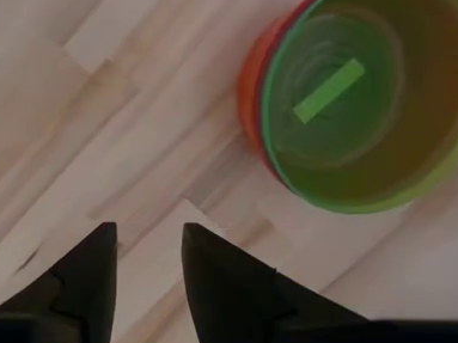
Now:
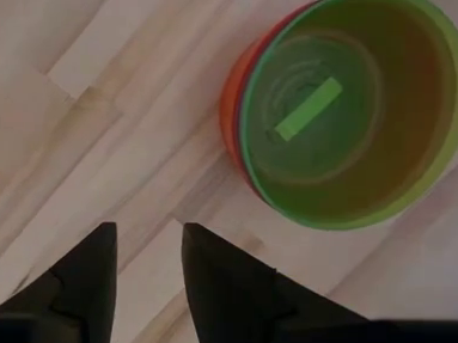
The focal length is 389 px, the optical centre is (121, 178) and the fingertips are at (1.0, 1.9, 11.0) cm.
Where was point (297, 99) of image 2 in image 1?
[317, 80]
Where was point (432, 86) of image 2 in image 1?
out of view
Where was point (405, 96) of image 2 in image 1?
[430, 78]
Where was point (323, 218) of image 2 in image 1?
[341, 201]
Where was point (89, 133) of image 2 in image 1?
[103, 109]
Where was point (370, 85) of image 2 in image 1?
[393, 67]
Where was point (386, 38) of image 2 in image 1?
[414, 18]
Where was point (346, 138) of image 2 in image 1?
[365, 121]
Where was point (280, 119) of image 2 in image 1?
[299, 100]
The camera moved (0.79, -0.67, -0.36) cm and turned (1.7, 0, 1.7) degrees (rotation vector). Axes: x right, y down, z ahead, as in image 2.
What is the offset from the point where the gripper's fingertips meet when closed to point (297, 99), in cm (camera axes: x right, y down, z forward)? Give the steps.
Same point in image 1: (317, 80)
Lens distortion: small
Without the rotation = (317, 80) rotated by (-1.7, 0, -1.7) degrees = (313, 86)
Parallax in x = 313 - 297 = 16 px
Pixels from centre = 313 - 121 = 192 px
Depth = (focal length * move right - pixels from centre * move ahead) / parallax = (389 * 0.79 - 192 * (-0.36)) / 16 = (307.31 - (-69.12)) / 16 = 376.43 / 16 = 23.5 cm
Right of the camera = (x - centre x) * depth / focal length = (297 - 121) * 23.5 / 389 = 10.6 cm
Down from the camera = (y - centre y) * depth / focal length = (99 - 178) * 23.5 / 389 = -4.8 cm
Offset = (right, down, depth) - fingertips = (10.6, -4.8, 23.5) - (1.0, 1.9, 11.0) = (9.6, -6.7, 12.5) cm
Between the fingers? no
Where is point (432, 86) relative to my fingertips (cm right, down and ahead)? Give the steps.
Same point in image 1: out of view, so can't triangulate
Estimated depth ~ 20.4 cm
Right of the camera ~ 16.6 cm
Down from the camera ~ -4.9 cm
Offset = (right, down, depth) - fingertips = (16.6, -4.9, 20.4) - (1.0, 1.9, 11.0) = (15.6, -6.8, 9.4) cm
Between the fingers? no
